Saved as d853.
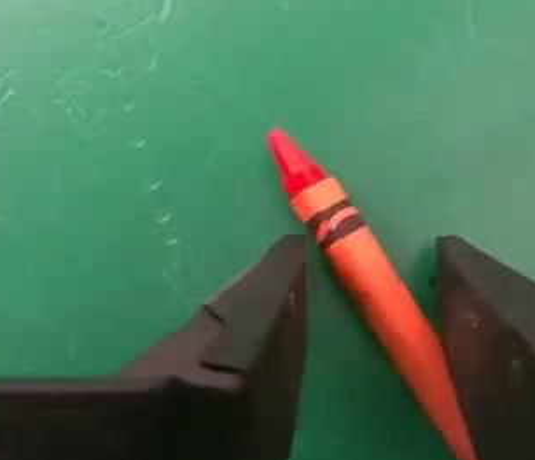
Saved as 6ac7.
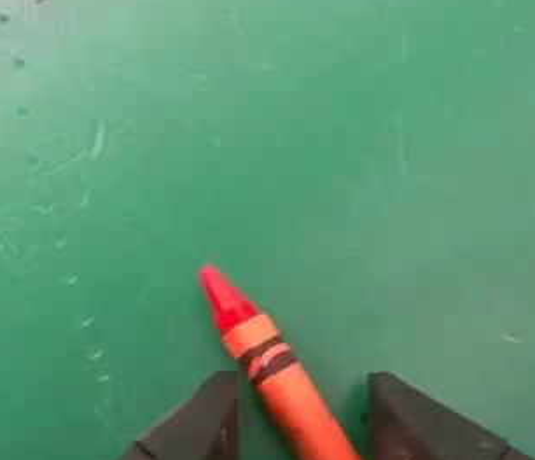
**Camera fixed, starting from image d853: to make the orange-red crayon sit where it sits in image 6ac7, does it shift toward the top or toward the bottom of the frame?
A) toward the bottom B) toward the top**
A

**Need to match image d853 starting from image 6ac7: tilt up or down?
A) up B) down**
B

